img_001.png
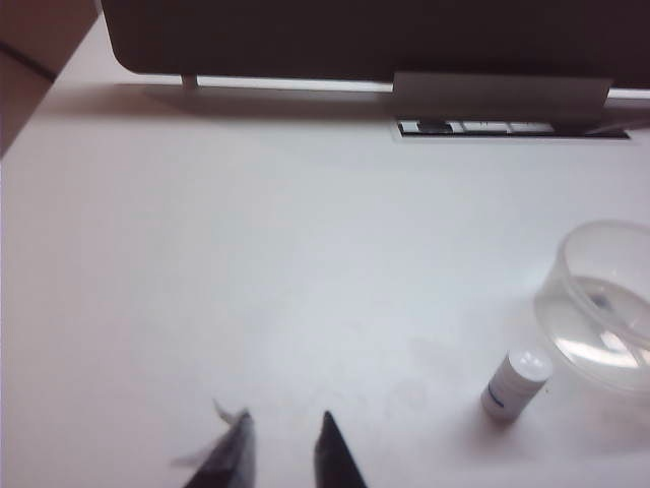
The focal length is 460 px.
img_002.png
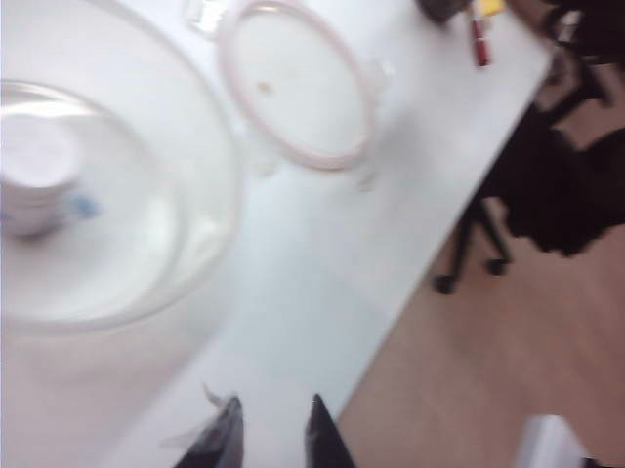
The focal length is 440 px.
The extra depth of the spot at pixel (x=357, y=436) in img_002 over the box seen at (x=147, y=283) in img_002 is 90 centimeters.
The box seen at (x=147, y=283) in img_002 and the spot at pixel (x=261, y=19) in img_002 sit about 24 centimeters from each other.
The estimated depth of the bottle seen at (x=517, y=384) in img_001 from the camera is 34 centimeters.
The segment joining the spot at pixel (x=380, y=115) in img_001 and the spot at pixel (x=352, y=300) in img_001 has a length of 38 centimeters.
